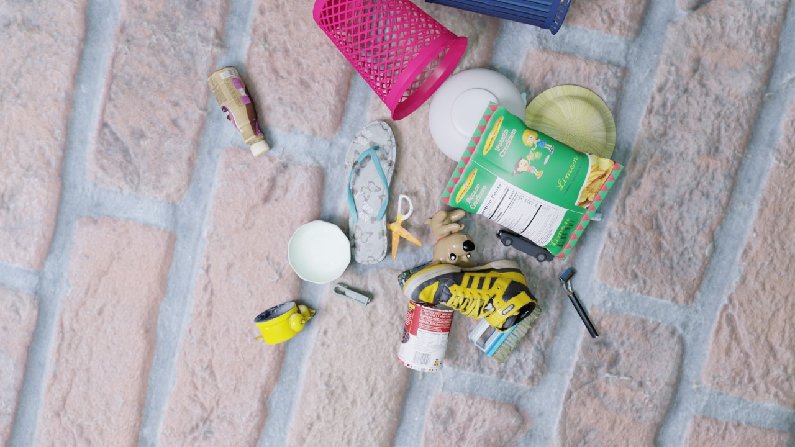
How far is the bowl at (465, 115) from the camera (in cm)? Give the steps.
Edges: (430, 134), (513, 83)
Real span across the line of sight: about 17.5 cm
Apparent span = sqrt((513 - 430)^2 + (134 - 83)^2) = 97 px
Focal length: about 570 px
Distance from the camera = focal length * real span / apparent span = 570 * 17.5 / 97 = 102.8 cm
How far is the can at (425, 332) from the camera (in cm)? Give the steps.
Edges: (432, 304), (418, 370)
Real span across the line of sight: about 12.6 cm
Apparent span = sqrt((432 - 418)^2 + (370 - 304)^2) = 67 px
Distance from the camera = focal length * real span / apparent span = 570 * 12.6 / 67 = 107.2 cm
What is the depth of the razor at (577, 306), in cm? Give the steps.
Edges: (568, 267), (594, 338)
Real span across the line of sight: about 14.4 cm
Apparent span = sqrt((594 - 568)^2 + (338 - 267)^2) = 76 px
Distance from the camera = focal length * real span / apparent span = 570 * 14.4 / 76 = 108.0 cm
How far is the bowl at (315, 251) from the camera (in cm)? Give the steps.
Edges: (319, 220), (319, 284)
Real span across the line of sight: about 12.0 cm
Apparent span = 284 - 220 = 64 px
Distance from the camera = focal length * real span / apparent span = 570 * 12.0 / 64 = 106.9 cm
